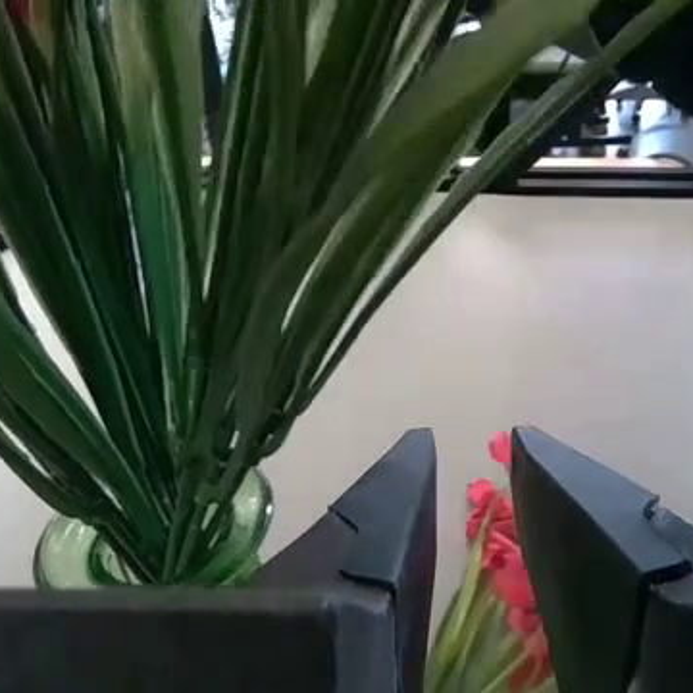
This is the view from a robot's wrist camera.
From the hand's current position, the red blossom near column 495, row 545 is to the right.
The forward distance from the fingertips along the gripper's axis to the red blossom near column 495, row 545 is 13.2 cm.
